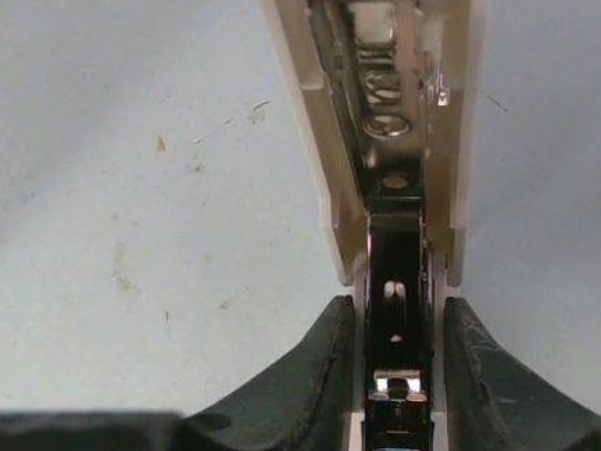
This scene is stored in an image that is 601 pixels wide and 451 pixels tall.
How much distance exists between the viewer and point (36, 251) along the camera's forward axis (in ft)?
0.609

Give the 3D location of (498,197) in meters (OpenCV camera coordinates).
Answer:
(0.054, -0.008, 0.157)

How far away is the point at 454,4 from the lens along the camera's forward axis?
0.081 m

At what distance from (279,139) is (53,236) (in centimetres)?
7.1

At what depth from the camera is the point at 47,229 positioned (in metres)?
0.185

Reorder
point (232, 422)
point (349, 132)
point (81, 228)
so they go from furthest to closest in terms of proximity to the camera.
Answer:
point (81, 228), point (349, 132), point (232, 422)

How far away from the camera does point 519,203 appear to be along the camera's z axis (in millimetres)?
156

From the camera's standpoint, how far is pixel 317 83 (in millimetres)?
93

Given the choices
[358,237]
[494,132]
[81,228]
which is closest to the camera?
[358,237]

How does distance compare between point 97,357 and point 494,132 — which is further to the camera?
point 97,357

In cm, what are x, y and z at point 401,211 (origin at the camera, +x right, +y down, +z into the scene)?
(2.1, -0.3, 12.0)

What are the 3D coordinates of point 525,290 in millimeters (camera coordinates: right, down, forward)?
(62, 18, 156)

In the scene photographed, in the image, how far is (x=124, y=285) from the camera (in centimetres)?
18.0

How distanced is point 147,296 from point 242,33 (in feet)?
0.256

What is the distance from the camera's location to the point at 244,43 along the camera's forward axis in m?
0.171

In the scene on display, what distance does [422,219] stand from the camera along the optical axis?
0.402 feet

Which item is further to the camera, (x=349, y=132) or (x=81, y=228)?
(x=81, y=228)

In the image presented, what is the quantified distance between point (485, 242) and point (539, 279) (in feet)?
0.060

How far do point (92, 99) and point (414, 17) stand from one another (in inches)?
4.77

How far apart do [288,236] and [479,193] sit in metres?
0.054

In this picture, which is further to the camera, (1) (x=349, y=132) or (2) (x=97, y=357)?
(2) (x=97, y=357)

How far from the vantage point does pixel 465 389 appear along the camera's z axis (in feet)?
0.298

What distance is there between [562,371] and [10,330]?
15.8 cm
